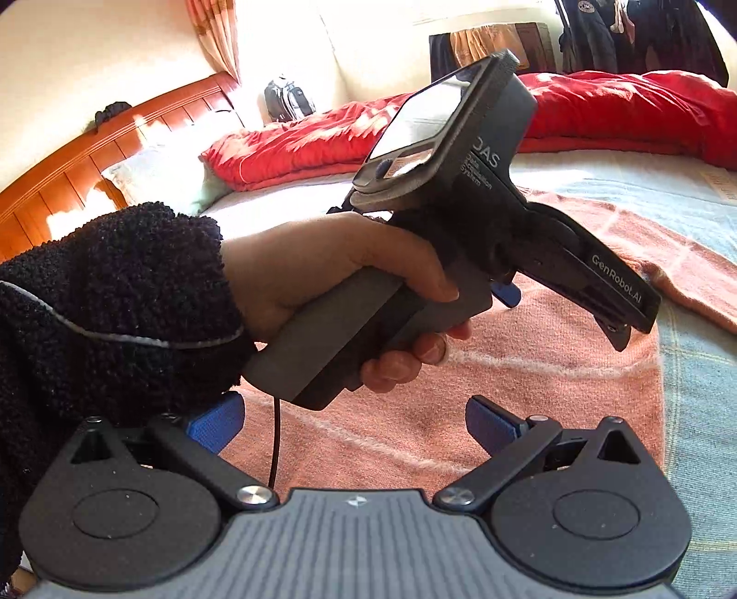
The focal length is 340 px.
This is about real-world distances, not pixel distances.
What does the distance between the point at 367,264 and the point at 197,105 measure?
1652 millimetres

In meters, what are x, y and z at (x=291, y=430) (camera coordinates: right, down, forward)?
(-0.052, 0.092, 0.264)

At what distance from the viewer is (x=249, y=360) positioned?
151mm

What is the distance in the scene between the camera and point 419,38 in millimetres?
1770

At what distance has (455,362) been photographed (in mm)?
259

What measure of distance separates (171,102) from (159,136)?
0.199 meters

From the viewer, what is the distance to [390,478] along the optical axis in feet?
0.676

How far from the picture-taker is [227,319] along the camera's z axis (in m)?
0.145

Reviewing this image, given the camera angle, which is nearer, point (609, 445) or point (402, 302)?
point (609, 445)

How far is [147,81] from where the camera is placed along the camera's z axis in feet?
3.476

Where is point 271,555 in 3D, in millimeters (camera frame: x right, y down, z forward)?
(-13, 37, 42)

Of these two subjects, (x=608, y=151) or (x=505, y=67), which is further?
(x=608, y=151)

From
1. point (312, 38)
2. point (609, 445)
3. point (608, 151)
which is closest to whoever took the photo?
point (609, 445)

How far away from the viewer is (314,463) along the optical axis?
23.3cm

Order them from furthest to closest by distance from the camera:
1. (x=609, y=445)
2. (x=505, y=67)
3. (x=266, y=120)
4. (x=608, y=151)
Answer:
(x=266, y=120), (x=608, y=151), (x=505, y=67), (x=609, y=445)

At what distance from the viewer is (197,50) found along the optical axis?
121.3 centimetres

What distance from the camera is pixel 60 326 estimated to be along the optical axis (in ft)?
0.321

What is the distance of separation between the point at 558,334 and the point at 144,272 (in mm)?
273

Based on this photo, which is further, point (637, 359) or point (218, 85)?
point (218, 85)

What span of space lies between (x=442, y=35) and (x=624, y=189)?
1.558 meters

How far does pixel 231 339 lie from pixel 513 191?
0.140 meters

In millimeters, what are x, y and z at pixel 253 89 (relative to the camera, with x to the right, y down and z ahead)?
(-582, -1283, 1573)

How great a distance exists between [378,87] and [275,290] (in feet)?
8.708
